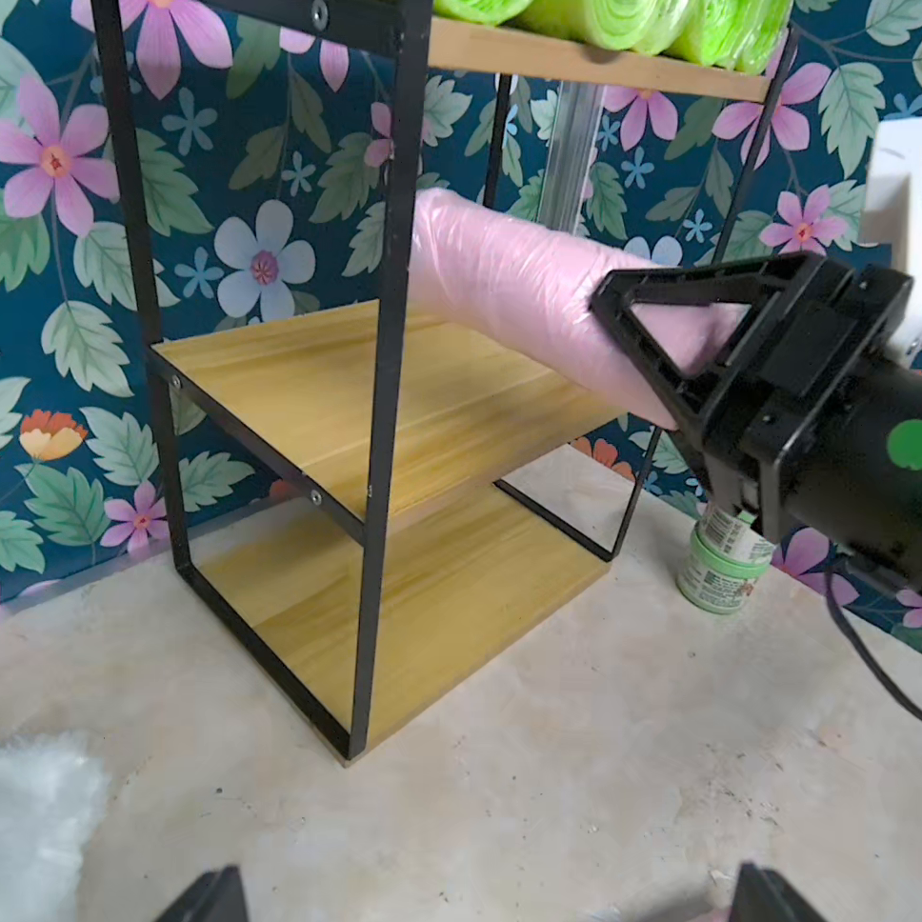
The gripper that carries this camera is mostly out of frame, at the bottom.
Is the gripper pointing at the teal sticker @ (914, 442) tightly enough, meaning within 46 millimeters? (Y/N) N
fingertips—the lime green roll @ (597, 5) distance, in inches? 10.6
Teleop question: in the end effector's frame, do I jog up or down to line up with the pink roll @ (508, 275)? up
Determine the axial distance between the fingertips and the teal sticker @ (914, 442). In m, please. 0.100
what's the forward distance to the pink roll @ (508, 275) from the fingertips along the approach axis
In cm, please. 19.5
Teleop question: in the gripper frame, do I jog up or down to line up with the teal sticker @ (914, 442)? up
